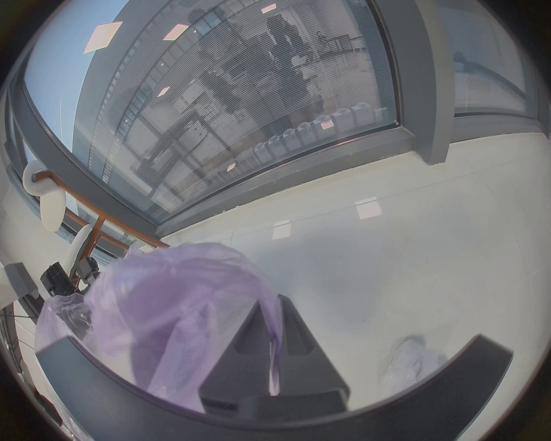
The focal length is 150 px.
Find which of the surface at 392,128 and the surface at 203,218 lies farther from the camera. the surface at 203,218
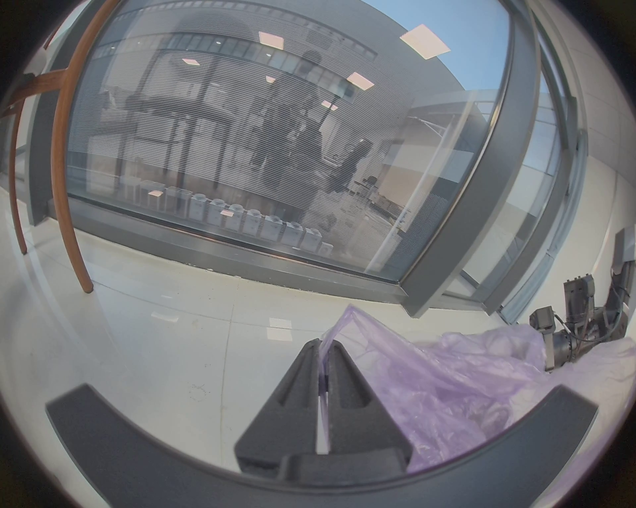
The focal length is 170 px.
Find which of the surface at 255,371 and the surface at 204,393 lies farther from the camera. the surface at 255,371
